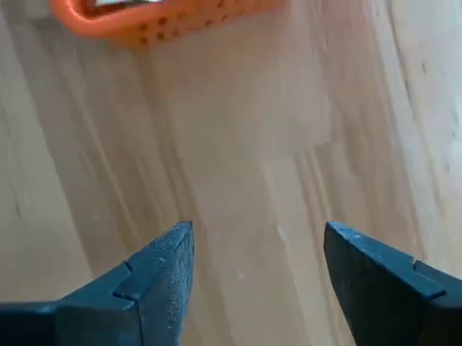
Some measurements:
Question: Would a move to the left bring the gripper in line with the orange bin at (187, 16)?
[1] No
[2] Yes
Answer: 2

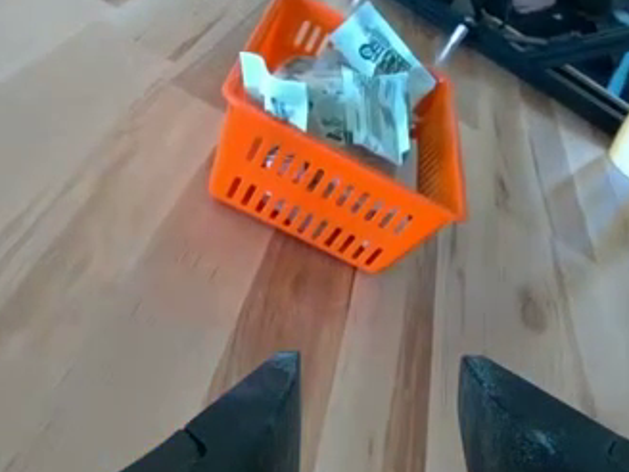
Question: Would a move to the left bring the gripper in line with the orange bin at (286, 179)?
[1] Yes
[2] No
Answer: 1

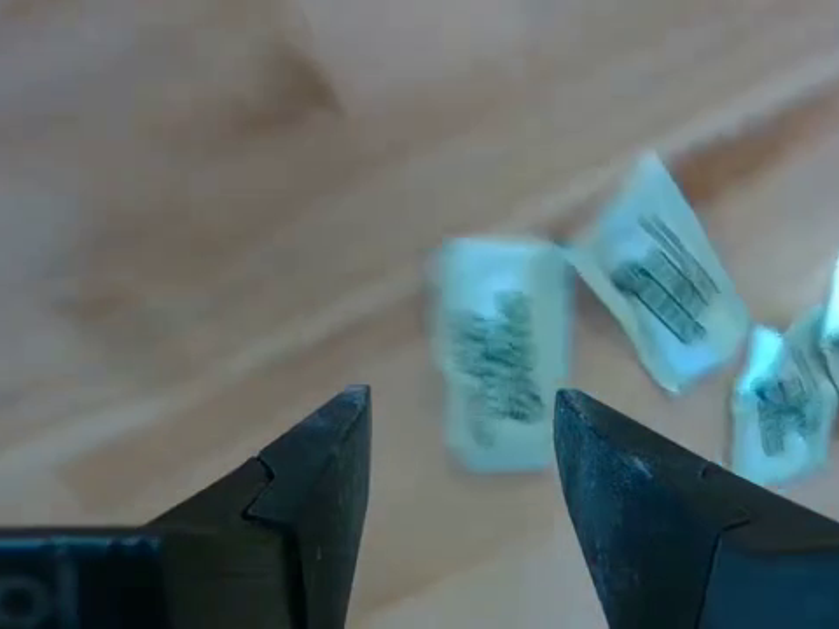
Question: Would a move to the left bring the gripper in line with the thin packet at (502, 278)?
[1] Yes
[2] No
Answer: 2

